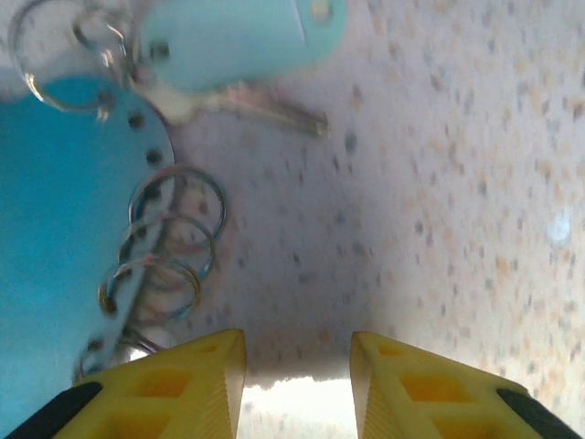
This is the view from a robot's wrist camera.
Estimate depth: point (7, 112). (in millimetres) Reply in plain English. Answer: I'd estimate 86 mm.
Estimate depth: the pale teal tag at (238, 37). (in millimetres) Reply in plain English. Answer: I'd estimate 87 mm.
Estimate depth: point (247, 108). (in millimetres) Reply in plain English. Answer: I'd estimate 89 mm.
